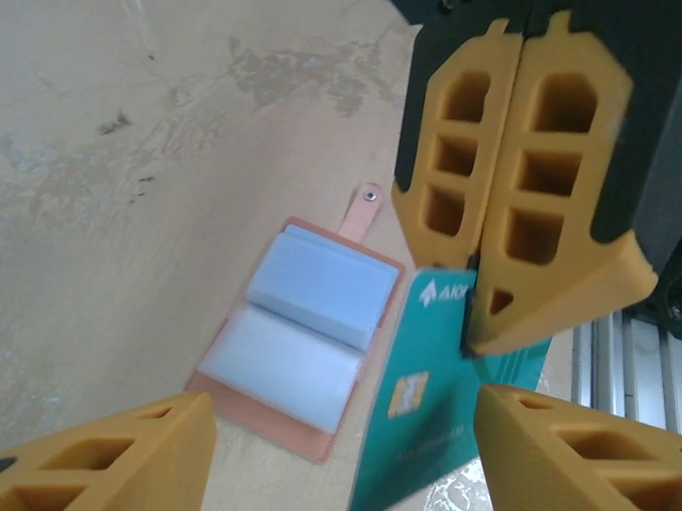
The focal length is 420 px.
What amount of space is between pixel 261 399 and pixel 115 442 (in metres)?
0.199

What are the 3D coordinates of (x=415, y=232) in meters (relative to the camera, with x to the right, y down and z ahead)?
(0.019, -0.005, 0.099)

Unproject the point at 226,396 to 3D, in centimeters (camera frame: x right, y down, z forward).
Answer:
(-7.4, 9.7, 27.8)

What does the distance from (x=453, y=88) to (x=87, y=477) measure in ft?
0.317

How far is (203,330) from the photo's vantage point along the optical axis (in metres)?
0.298

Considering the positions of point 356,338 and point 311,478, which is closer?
point 311,478

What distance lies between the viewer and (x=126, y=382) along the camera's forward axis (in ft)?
0.904

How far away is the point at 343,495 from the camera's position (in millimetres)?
257

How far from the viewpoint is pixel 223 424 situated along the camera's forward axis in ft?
0.884

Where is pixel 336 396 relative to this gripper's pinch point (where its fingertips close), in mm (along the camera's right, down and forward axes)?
(-1, 60, 180)

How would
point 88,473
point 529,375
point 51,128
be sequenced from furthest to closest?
1. point 51,128
2. point 529,375
3. point 88,473

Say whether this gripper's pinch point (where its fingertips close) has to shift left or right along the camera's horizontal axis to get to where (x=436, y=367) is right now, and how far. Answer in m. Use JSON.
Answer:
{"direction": "right", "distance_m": 0.020}

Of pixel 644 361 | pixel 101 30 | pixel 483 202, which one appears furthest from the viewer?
pixel 101 30

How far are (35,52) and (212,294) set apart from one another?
1.101ft

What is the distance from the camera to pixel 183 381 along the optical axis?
28.0 centimetres

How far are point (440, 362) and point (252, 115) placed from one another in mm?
370

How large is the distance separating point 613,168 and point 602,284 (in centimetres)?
2.0

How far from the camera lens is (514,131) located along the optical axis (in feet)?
0.262

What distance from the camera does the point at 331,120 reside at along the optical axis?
1.356 ft

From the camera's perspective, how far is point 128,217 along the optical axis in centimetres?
33.7

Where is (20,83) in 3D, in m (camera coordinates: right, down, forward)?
(-0.305, -0.163, 0.397)

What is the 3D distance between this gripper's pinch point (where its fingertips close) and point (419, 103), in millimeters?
71

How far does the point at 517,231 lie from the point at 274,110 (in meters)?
0.369

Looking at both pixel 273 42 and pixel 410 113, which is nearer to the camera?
pixel 410 113

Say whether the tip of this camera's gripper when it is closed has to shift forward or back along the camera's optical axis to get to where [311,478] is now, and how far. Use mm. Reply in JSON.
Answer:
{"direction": "forward", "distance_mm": 166}

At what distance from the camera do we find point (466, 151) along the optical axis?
0.092m

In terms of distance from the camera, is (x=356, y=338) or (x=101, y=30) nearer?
(x=356, y=338)
